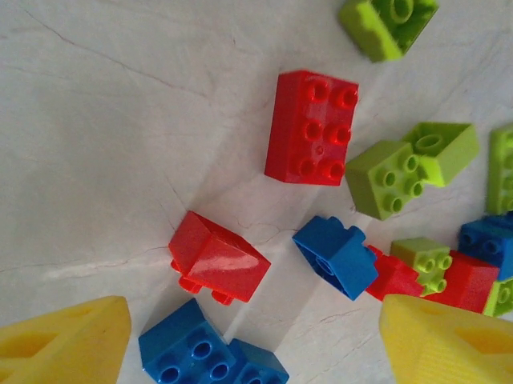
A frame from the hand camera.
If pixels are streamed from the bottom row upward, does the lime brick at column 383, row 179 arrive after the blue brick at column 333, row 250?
yes

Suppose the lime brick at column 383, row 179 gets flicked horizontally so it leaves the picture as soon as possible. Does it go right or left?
right

